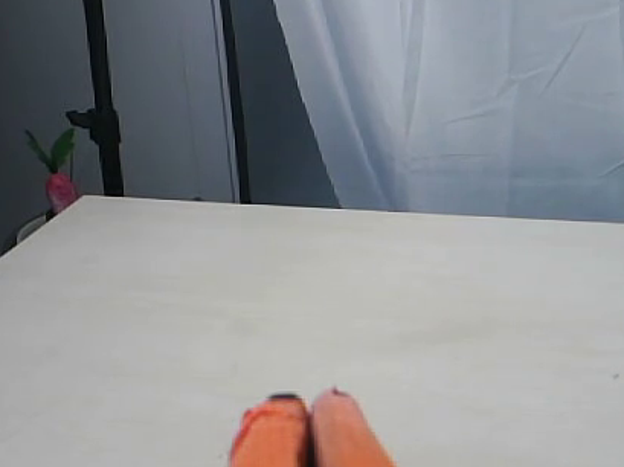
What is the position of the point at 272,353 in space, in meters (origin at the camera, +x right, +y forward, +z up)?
(-0.026, 0.496, -0.079)

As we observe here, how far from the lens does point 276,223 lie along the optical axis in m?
0.68

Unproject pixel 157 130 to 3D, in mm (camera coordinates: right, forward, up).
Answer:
(-226, 1102, 151)

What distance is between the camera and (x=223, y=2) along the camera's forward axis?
0.98 meters

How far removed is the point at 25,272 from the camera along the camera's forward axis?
0.61 meters

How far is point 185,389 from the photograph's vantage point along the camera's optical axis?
462 millimetres

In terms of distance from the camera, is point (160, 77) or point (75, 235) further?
point (160, 77)

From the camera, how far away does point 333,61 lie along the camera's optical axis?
78.7cm

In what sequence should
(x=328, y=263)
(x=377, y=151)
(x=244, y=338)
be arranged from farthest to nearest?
(x=377, y=151), (x=328, y=263), (x=244, y=338)

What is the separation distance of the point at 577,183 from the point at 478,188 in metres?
0.10

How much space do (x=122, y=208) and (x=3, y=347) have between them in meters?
0.24

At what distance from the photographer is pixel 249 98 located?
104.1 cm

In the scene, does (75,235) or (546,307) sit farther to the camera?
(75,235)

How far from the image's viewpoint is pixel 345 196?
0.85 m

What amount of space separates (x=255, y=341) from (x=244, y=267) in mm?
111

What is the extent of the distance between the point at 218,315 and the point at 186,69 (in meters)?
0.59

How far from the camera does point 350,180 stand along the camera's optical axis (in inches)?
33.07

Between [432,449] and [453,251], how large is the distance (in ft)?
0.80

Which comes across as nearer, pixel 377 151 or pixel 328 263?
pixel 328 263

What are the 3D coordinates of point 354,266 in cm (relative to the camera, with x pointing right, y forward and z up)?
(3.4, 60.3, -2.6)

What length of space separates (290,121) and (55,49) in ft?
1.43

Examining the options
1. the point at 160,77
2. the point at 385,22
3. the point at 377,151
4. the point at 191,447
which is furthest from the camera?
the point at 160,77

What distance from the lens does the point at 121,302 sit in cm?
56.1
